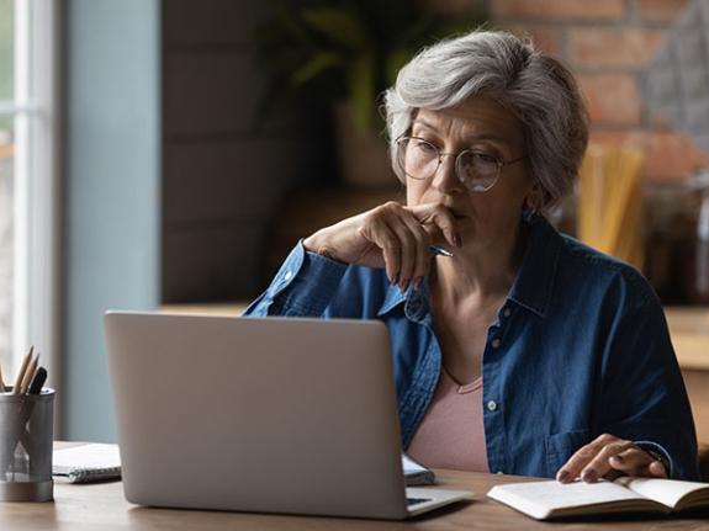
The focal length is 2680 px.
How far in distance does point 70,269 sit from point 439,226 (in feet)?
8.98

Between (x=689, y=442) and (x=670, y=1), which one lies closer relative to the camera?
(x=689, y=442)

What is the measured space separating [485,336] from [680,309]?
2.16 m

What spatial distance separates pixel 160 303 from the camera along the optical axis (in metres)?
6.27

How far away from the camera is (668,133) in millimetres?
6435

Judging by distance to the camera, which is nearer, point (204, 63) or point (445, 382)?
point (445, 382)

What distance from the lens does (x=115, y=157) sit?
6.32 m

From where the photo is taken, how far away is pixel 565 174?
4.15m

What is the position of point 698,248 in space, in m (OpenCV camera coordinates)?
(0.80, -0.04, 6.23)

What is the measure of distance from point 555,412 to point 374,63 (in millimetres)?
2713

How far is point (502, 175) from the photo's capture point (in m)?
4.01

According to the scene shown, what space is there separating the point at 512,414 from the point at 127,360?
939 mm

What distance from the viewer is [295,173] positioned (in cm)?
692

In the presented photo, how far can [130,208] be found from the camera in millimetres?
6304

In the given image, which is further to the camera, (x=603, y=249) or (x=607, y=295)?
(x=603, y=249)

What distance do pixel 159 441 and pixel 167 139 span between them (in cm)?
317

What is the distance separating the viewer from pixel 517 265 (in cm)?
417

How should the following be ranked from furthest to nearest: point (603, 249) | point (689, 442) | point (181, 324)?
point (603, 249)
point (689, 442)
point (181, 324)

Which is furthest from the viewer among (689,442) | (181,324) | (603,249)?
(603,249)

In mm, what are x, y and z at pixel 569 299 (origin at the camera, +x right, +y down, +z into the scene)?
(321, 52, 4017)

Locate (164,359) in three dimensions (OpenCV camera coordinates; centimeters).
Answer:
(-22, 11, 308)

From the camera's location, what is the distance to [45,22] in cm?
635

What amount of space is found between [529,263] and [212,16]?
2.46 metres
